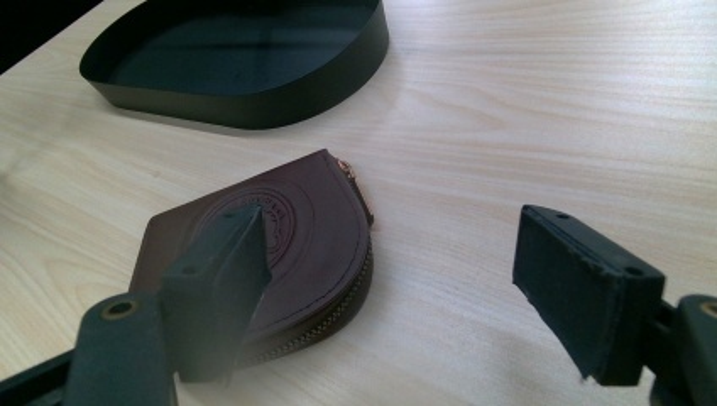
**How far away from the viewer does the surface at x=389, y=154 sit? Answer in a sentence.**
Looking through the camera, the surface at x=389, y=154 is about 20.5 centimeters away.

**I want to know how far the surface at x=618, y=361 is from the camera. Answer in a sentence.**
The picture puts the surface at x=618, y=361 at a depth of 6.8 centimeters.

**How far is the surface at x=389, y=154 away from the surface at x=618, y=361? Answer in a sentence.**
The 3D distance between the surface at x=389, y=154 and the surface at x=618, y=361 comes to 15.1 centimeters.

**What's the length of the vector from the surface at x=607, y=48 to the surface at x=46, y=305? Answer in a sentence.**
A string stretched from the surface at x=607, y=48 to the surface at x=46, y=305 would measure 34.9 centimeters.

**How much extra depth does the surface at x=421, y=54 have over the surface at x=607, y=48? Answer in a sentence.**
From the camera, the surface at x=421, y=54 is more distant than the surface at x=607, y=48 by 4.2 centimeters.

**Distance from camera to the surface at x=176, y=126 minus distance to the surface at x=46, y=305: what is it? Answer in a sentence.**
The camera's distance to the surface at x=176, y=126 is greater than its distance to the surface at x=46, y=305 by 7.3 centimeters.

